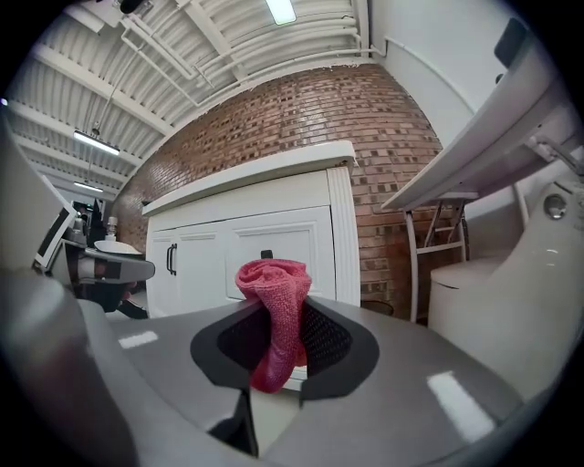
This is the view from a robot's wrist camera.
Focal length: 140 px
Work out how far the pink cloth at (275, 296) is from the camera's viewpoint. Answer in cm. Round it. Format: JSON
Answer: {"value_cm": 9}
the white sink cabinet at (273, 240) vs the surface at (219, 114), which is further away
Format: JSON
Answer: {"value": "surface at (219, 114)"}
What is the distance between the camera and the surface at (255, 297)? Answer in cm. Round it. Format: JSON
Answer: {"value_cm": 10}
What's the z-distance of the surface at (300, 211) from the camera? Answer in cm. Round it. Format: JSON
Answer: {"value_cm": 32}
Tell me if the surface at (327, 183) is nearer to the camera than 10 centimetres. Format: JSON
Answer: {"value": false}
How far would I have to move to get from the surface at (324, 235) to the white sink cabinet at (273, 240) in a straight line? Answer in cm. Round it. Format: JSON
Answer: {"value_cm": 12}
